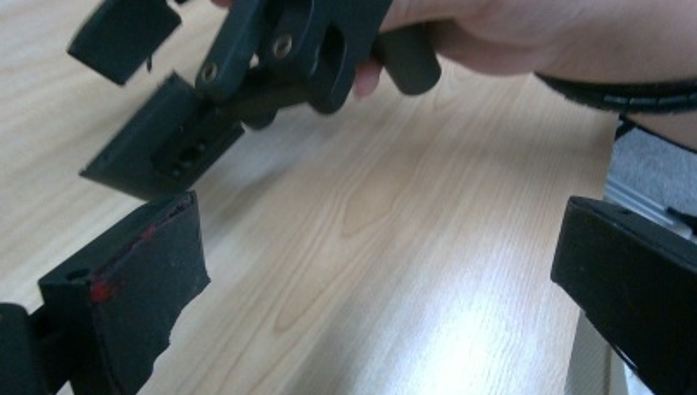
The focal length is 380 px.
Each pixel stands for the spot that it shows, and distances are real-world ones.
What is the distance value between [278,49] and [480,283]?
0.534ft

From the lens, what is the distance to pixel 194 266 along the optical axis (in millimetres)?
78

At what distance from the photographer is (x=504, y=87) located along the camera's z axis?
0.990ft

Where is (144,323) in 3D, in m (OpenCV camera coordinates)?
(-0.034, 0.021, 0.061)

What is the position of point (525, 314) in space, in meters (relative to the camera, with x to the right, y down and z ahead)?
(0.090, 0.060, 0.192)

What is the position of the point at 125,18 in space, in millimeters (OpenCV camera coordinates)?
(-88, -71, 146)

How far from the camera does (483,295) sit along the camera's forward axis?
7.63 inches

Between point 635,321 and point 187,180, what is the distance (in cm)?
11.2

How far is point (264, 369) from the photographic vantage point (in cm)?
15.5

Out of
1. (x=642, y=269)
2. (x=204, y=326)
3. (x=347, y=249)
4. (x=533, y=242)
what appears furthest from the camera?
(x=533, y=242)

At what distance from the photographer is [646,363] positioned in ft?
0.239

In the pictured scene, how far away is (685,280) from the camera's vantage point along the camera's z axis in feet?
0.209

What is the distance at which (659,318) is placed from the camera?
69 millimetres

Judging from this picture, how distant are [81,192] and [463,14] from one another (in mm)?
192

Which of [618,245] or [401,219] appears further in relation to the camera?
[401,219]

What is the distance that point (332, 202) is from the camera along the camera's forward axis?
20.8 cm

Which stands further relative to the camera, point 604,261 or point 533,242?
point 533,242

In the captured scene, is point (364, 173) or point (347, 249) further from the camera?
point (364, 173)

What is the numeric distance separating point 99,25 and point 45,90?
0.109 meters

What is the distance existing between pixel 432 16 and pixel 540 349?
0.528ft

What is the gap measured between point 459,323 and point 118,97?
23.2cm

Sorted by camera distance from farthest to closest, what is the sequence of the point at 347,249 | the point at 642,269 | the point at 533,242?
the point at 533,242 → the point at 347,249 → the point at 642,269

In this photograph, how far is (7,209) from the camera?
17.3 cm
